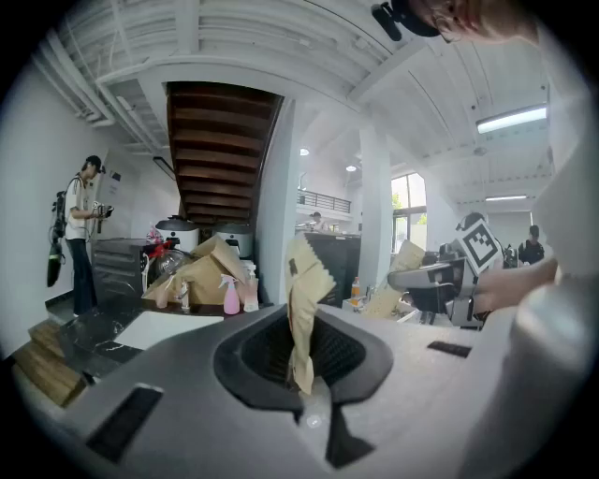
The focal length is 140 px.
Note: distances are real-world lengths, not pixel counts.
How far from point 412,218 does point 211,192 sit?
5730 millimetres

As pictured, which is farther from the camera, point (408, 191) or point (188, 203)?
point (408, 191)

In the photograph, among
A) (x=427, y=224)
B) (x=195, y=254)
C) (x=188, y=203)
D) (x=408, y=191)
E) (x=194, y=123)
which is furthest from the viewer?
(x=408, y=191)

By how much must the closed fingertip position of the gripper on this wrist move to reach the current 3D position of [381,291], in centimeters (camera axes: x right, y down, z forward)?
(14.3, 4.7, 11.8)

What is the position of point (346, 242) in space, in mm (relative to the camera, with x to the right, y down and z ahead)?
(497, 61, 1432)

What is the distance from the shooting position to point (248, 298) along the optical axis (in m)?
0.702

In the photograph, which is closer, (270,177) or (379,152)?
(379,152)

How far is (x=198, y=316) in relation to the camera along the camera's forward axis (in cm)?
57.3

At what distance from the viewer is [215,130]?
1405mm

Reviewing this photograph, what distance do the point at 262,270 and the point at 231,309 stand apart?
1291 mm

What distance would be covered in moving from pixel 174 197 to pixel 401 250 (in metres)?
4.199

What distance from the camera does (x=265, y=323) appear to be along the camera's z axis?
76mm

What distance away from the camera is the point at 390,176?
4.334ft

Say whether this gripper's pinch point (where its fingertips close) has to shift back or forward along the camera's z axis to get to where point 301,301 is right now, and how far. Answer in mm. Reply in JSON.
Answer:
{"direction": "back", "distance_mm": 21}

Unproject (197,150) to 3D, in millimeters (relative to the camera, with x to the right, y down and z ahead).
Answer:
(-1440, -1224, 1538)

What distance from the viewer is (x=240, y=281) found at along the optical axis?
0.745m

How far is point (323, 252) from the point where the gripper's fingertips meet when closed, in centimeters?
122.1

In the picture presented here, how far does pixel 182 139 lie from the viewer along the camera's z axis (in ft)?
4.165

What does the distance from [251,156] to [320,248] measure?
5.545 feet

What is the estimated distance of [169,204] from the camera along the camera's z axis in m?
2.637

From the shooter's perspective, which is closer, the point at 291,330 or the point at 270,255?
the point at 291,330

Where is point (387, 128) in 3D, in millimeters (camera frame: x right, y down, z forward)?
(1143, -1418, 1393)

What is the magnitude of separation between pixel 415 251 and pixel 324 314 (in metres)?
0.228

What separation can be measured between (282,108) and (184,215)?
2.595 m

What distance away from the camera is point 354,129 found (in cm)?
161.9

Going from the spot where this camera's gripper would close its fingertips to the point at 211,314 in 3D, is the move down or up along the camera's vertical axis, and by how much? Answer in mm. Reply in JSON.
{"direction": "down", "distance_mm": 352}

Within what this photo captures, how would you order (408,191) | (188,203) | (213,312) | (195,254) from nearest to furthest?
(213,312), (195,254), (188,203), (408,191)
